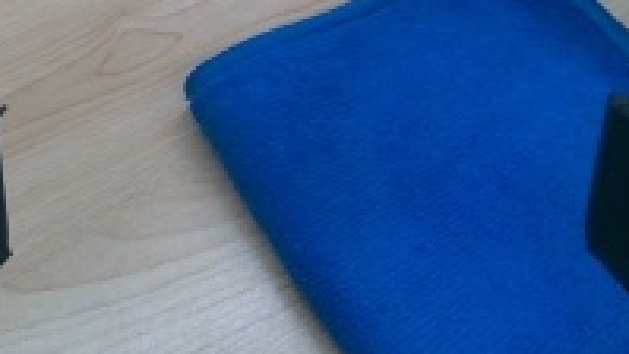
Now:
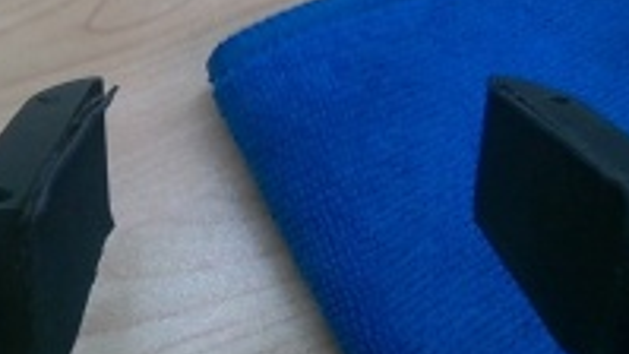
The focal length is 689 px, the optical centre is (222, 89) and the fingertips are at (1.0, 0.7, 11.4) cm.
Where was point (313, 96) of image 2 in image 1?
[255, 101]
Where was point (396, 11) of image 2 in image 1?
[316, 39]
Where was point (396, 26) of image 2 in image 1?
[315, 50]
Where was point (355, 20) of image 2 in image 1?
[284, 48]
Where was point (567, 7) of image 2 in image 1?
[449, 29]
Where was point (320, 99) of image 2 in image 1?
[259, 102]
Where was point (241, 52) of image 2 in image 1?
[205, 75]
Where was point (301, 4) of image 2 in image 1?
[250, 38]
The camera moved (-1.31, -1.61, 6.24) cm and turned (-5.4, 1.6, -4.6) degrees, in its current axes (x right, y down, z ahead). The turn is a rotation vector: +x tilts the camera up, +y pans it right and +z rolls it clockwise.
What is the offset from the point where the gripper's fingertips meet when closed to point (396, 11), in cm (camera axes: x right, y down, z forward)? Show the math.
In image 1: (316, 39)
Lens distortion: small
With the camera's turn undone = (316, 39) rotated by (5.4, -1.6, 4.6) degrees = (304, -20)
Parallax in x = 304 - 396 = -92 px
Pixels from centre = 304 - 222 = 82 px
Depth = (focal length × move right - pixels from centre × move ahead) / parallax = (689 × (-1.31) - 82 × 6.24) / (-92) = (-902.59 - 511.68) / (-92) = -1414.27 / (-92) = 15.4 cm
Right of the camera = (x - centre x) × depth / focal length = (396 - 222) × 15.4 / 689 = 3.9 cm
Down from the camera = (y - centre y) × depth / focal length = (11 - 89) × 15.4 / 689 = -1.7 cm
Offset = (right, down, depth) - fingertips = (3.9, -1.7, 15.4) - (1.0, 0.7, 11.4) = (2.9, -2.4, 4.0) cm
Is that point where the fingertips would close? no
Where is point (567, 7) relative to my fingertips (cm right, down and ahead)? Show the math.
In image 1: (449, 29)
Lens distortion: small
With the camera's turn undone = (449, 29) rotated by (5.4, -1.6, 4.6) degrees = (437, -18)
Parallax in x = 437 - 567 = -130 px
Pixels from centre = 437 - 222 = 215 px
Depth = (focal length × move right - pixels from centre × move ahead) / parallax = (689 × (-1.31) - 215 × 6.24) / (-130) = (-902.59 - 1341.6) / (-130) = -2244.19 / (-130) = 17.3 cm
Right of the camera = (x - centre x) × depth / focal length = (567 - 222) × 17.3 / 689 = 8.7 cm
Down from the camera = (y - centre y) × depth / focal length = (7 - 89) × 17.3 / 689 = -2.1 cm
Offset = (right, down, depth) - fingertips = (8.7, -2.1, 17.3) - (1.0, 0.7, 11.4) = (7.7, -2.8, 5.9) cm
Is that point where the fingertips would close? no
